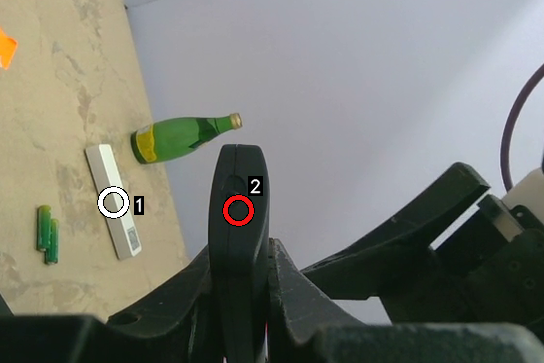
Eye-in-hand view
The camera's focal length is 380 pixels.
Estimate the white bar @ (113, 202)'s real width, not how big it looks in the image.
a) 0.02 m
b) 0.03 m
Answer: b
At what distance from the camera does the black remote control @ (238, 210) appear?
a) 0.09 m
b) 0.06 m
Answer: a
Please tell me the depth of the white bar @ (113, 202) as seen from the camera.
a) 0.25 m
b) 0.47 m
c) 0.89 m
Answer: b
